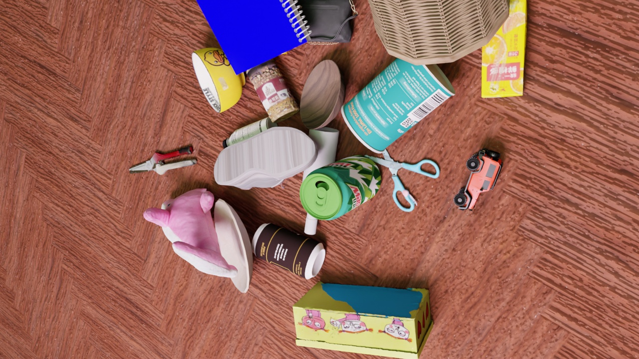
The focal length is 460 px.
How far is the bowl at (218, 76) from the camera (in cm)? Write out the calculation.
Edge pixels: (199, 49), (230, 108)
Actual span across the view ≈ 12.3 cm
Span in the image = sqrt((230 - 199)^2 + (108 - 49)^2) = 67 px
Depth = focal length * actual span / span in the image = 460 * 12.3 / 67 = 84.4 cm
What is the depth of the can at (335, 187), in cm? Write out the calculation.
Edge pixels: (302, 206), (378, 167)
Actual span across the view ≈ 14.0 cm
Span in the image = sqrt((378 - 302)^2 + (206 - 167)^2) = 85 px
Depth = focal length * actual span / span in the image = 460 * 14.0 / 85 = 75.8 cm
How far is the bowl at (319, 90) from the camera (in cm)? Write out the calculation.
Edge pixels: (331, 60), (314, 129)
Actual span across the view ≈ 12.0 cm
Span in the image = sqrt((331 - 314)^2 + (129 - 60)^2) = 71 px
Depth = focal length * actual span / span in the image = 460 * 12.0 / 71 = 77.7 cm
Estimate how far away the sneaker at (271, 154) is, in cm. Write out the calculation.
Edge pixels: (215, 181), (312, 139)
Actual span across the view ≈ 19.2 cm
Span in the image = sqrt((312 - 215)^2 + (181 - 139)^2) = 106 px
Depth = focal length * actual span / span in the image = 460 * 19.2 / 106 = 83.3 cm
